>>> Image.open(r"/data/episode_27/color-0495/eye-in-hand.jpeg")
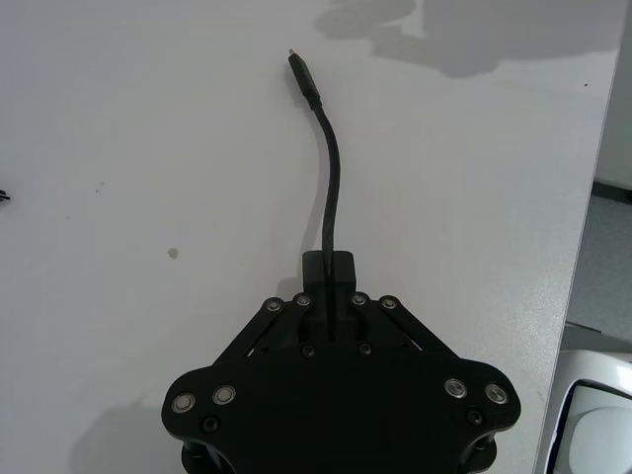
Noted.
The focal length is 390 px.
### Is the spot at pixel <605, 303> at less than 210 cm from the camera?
Yes

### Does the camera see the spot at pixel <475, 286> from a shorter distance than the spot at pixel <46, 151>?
Yes

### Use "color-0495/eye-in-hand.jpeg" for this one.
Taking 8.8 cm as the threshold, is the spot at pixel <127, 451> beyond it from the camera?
Yes

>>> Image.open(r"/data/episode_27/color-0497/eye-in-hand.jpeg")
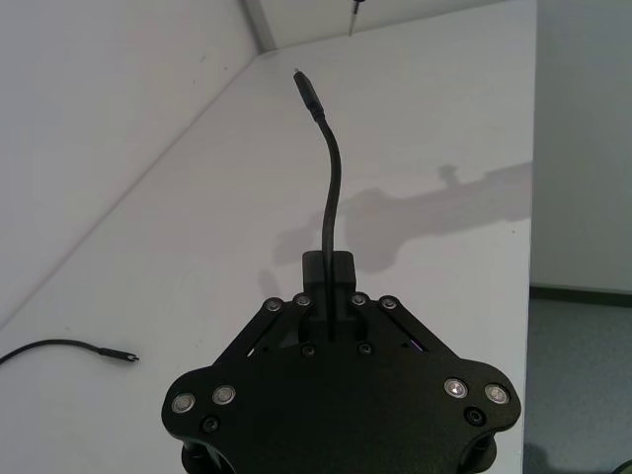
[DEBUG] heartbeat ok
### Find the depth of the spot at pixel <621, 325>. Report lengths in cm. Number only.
106

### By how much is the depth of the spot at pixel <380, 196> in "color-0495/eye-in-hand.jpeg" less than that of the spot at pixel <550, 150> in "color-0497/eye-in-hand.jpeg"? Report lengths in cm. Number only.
67

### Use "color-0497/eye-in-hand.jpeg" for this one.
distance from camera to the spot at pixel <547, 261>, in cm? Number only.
107

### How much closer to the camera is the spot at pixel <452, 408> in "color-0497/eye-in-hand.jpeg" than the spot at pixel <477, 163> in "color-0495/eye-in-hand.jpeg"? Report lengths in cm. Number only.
10

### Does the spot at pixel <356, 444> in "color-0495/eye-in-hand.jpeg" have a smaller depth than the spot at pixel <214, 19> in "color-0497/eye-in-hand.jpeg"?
Yes

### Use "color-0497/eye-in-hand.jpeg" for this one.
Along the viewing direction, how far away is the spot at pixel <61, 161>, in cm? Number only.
51

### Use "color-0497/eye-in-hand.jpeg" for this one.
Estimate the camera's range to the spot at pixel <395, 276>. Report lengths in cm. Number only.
32

